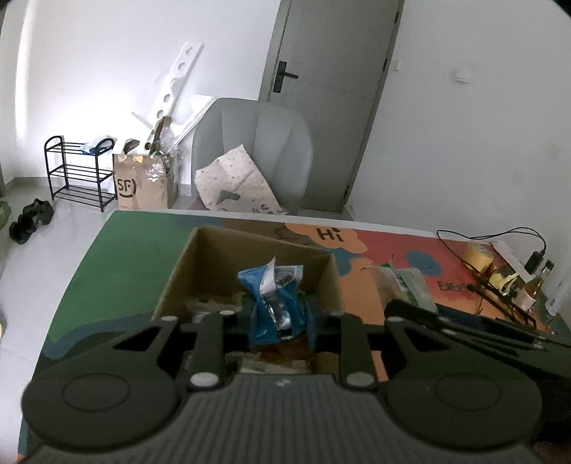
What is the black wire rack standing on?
The black wire rack is standing on the floor.
How far does the colourful mat @ (107,257) lie from the point of view of this shot, in cm? No need to be exact. Just the number.
34
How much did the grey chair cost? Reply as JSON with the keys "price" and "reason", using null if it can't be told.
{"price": null, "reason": "The photo does not show what the chair cost."}
How far is point (366,285) located from point (152,81), in cm? No need to be exact. Just the number.
184
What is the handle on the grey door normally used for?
Opening and closing the door
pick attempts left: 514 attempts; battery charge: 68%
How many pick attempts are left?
514 attempts
